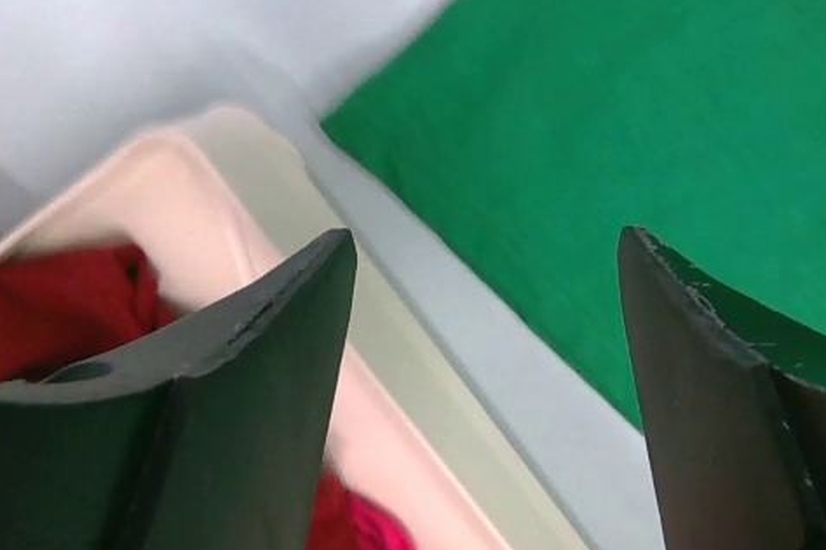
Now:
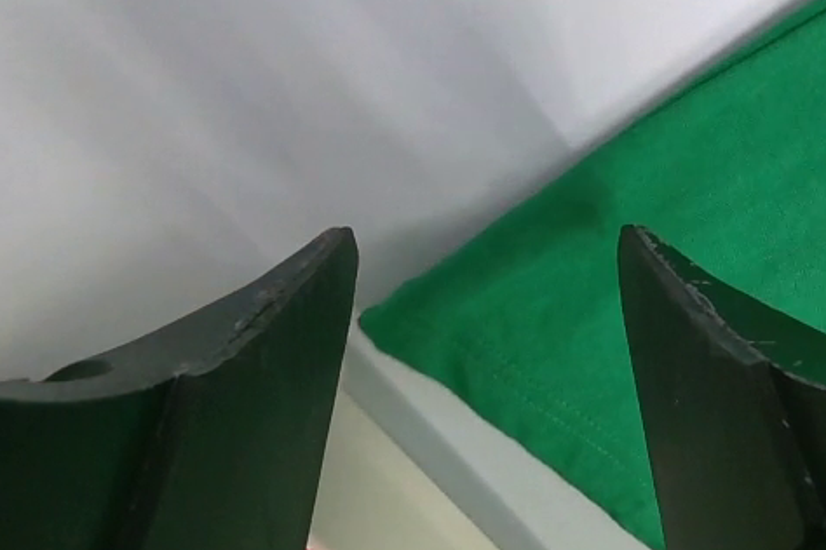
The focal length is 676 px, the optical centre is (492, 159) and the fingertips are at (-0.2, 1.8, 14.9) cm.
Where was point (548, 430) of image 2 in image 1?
[461, 224]
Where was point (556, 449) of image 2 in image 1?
[469, 243]
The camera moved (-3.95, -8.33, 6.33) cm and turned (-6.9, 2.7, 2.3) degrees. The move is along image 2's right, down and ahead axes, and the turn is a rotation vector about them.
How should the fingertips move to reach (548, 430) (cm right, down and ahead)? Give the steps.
Same point in image 1: (461, 224)
Lens distortion: small
With the camera's turn undone = (461, 224) rotated by (6.9, -2.7, -2.3) degrees = (430, 144)
Parallax in y = 144 - 430 = -286 px
Pixels from centre = 144 - 159 = -15 px
Depth = (focal length × move down - pixels from centre × move ahead) / parallax = (676 × (-8.33) - (-15) × 6.33) / (-286) = (-5631.08 - (-94.95)) / (-286) = -5536.13 / (-286) = 19.4 cm
Right of the camera = (x - centre x) × depth / focal length = (548 - 492) × 19.4 / 676 = 1.6 cm
Down from the camera = (y - centre y) × depth / focal length = (430 - 159) × 19.4 / 676 = 7.8 cm
From the fingertips = (right, down, depth) - fingertips = (1.6, 7.8, 19.4) - (-0.2, 1.8, 14.9) = (1.8, 6.0, 4.5) cm
Between the fingers? no
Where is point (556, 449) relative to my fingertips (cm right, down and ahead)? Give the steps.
Same point in image 1: (469, 243)
Lens distortion: small
With the camera's turn undone = (469, 243) rotated by (6.9, -2.7, -2.3) degrees = (439, 163)
Parallax in y = 163 - 449 = -286 px
Pixels from centre = 163 - 159 = 4 px
Depth = (focal length × move down - pixels from centre × move ahead) / parallax = (676 × (-8.33) - 4 × 6.33) / (-286) = (-5631.08 - 25.32) / (-286) = -5656.4 / (-286) = 19.8 cm
Right of the camera = (x - centre x) × depth / focal length = (556 - 492) × 19.8 / 676 = 1.9 cm
Down from the camera = (y - centre y) × depth / focal length = (449 - 159) × 19.8 / 676 = 8.5 cm
From the fingertips = (right, down, depth) - fingertips = (1.9, 8.5, 19.8) - (-0.2, 1.8, 14.9) = (2.1, 6.7, 4.9) cm
Between the fingers? no
